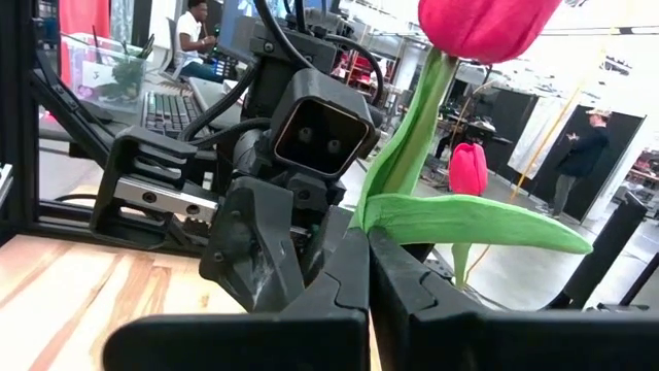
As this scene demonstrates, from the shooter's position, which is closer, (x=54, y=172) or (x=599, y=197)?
(x=54, y=172)

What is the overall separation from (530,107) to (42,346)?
579.8cm

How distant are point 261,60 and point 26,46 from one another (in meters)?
0.377

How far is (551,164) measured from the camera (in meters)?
5.346

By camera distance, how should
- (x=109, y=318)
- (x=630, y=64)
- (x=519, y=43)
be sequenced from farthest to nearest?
(x=630, y=64) > (x=109, y=318) > (x=519, y=43)

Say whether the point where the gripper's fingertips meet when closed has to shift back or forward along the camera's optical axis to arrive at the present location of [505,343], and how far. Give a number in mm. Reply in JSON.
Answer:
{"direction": "back", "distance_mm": 74}

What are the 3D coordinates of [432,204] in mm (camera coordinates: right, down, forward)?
(33, 6, 111)

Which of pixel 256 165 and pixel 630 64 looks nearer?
pixel 256 165

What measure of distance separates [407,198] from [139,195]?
129 mm

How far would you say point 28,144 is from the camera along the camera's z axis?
447mm

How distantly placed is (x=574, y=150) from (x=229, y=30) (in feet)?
18.187

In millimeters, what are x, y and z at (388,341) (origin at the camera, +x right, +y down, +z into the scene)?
(12, 36, 77)

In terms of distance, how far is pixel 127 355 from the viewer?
3.6 cm

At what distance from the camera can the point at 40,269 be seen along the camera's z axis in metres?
0.440

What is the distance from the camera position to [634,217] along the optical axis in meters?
2.021

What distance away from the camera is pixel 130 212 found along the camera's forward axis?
7.04 inches

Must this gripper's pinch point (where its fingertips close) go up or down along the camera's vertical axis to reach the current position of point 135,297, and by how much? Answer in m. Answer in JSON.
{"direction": "down", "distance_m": 0.129}

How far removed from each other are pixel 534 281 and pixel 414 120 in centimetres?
352.9

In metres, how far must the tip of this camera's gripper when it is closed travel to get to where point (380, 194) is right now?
0.018

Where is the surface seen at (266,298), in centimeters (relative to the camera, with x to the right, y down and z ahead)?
(-2.9, 4.6, 13.8)

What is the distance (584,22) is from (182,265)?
18.171 feet

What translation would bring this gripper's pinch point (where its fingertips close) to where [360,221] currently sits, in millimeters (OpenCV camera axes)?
(-2, -7, 0)

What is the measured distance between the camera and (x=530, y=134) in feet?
16.896

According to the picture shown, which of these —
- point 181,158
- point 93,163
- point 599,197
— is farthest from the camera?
point 599,197

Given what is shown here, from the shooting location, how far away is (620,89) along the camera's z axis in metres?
4.328

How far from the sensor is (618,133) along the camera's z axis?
456.4 centimetres
